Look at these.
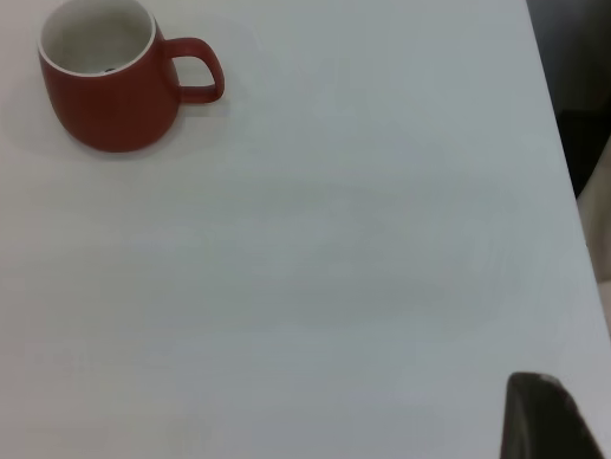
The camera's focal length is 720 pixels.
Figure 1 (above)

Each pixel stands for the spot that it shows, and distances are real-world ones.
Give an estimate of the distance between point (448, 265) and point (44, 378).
Around 27.4 cm, point to point.

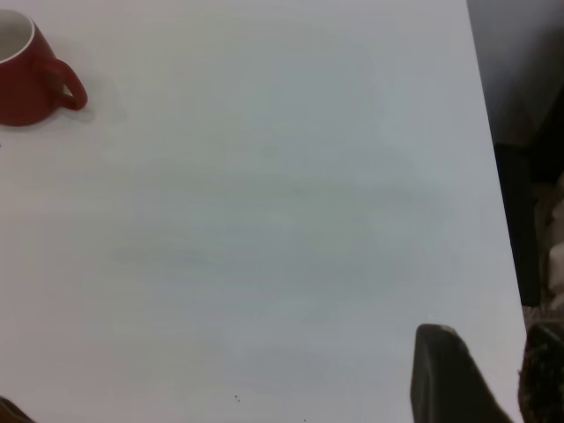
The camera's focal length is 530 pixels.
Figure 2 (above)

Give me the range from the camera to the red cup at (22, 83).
It's 49.2 cm away.

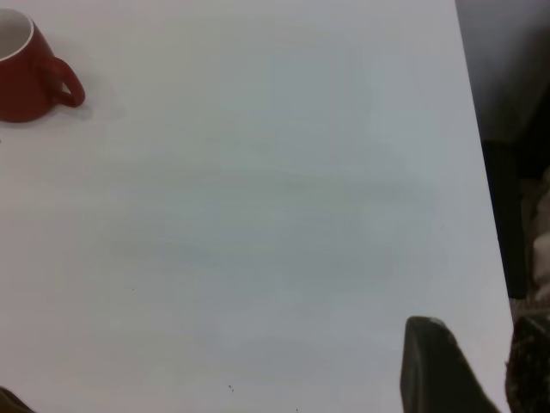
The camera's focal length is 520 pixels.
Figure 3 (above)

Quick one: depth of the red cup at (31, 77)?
The red cup at (31, 77) sits about 49.7 cm away.

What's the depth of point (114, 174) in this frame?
It's about 52.2 cm away.

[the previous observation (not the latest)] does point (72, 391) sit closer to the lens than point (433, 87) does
yes

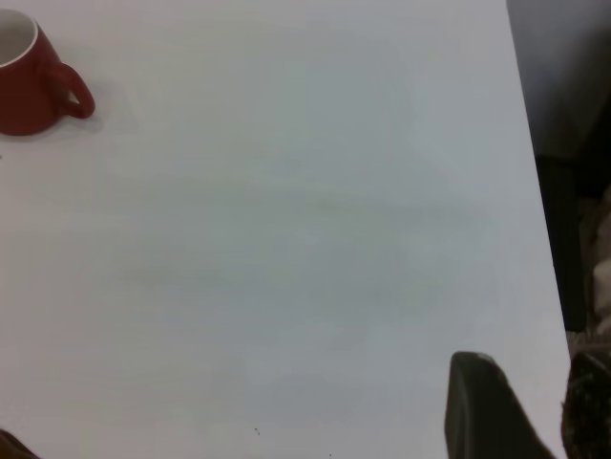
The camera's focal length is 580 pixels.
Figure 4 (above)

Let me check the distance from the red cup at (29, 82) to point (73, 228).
Best guess: 12.7 cm.

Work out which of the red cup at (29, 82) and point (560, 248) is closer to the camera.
The red cup at (29, 82) is closest.

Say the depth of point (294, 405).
Close to 43.9 cm.

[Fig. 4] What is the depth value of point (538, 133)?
Point (538, 133) sits about 111.2 cm away.

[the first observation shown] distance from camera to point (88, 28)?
It's 52.0 cm away.

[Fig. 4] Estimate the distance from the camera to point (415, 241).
Around 51.1 cm.

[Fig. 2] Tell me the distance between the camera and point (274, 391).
Approximately 43.3 cm.

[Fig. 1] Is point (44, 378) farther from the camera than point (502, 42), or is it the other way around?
Point (502, 42) is the farther one.

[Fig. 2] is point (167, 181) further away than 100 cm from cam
no

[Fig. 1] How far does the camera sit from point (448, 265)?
Roughly 49.8 cm from the viewpoint.

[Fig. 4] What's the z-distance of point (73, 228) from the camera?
50.2 cm.

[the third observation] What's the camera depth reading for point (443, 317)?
46.6 cm from the camera.

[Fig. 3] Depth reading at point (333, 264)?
It's about 48.5 cm away.

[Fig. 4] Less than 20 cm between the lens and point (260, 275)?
no

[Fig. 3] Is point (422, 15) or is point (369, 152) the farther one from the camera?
It would be point (422, 15).

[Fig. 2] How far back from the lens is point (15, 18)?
Approximately 50.9 cm.

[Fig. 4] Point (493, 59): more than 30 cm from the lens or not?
yes

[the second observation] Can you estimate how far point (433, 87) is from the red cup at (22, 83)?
Roughly 41.8 cm in a straight line.

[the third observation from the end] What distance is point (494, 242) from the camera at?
I'd estimate 50.6 cm.

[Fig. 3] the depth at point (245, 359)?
About 44.1 cm.

